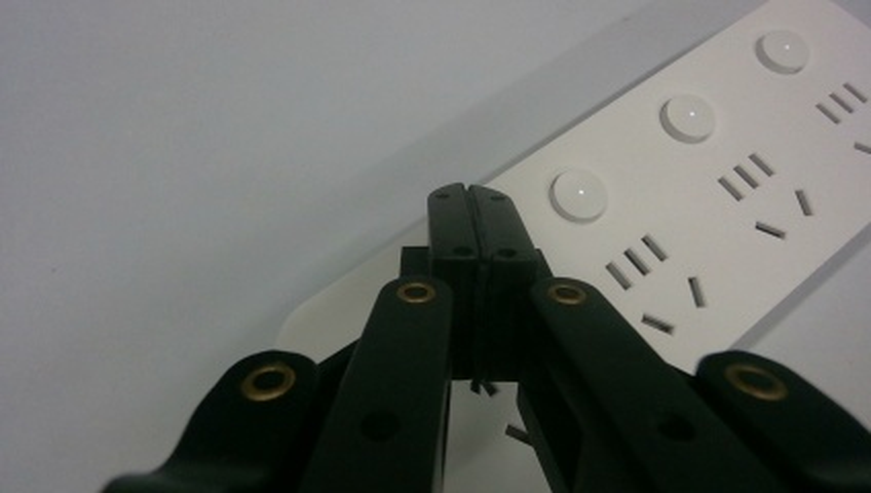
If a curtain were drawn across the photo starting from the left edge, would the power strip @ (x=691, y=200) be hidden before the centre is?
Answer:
no
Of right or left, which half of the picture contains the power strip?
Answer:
right
